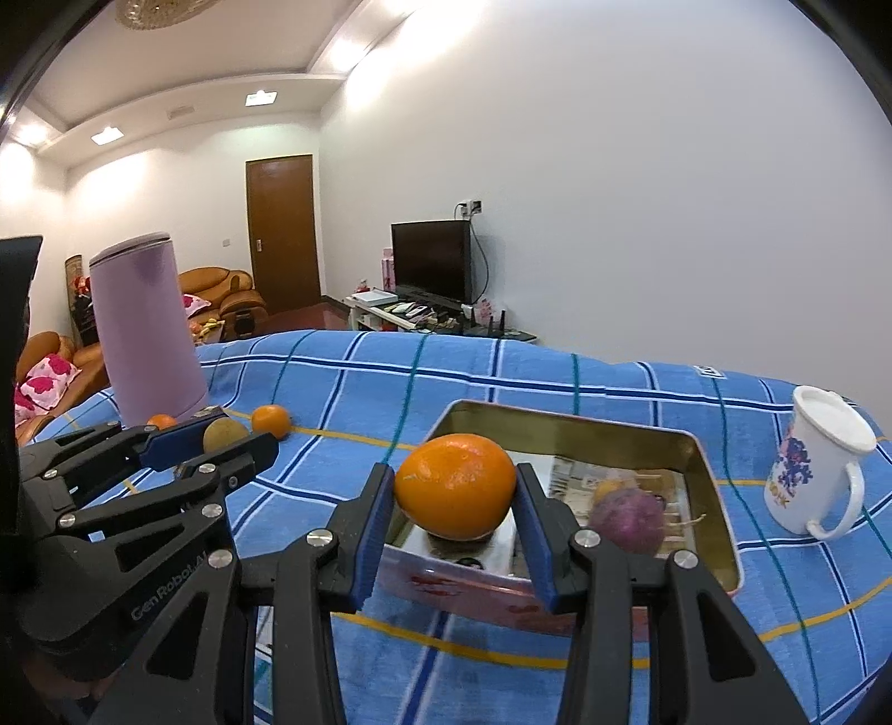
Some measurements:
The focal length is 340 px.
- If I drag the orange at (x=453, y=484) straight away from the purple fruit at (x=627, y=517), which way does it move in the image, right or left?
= left
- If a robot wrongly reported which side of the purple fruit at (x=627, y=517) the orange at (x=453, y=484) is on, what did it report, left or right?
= right
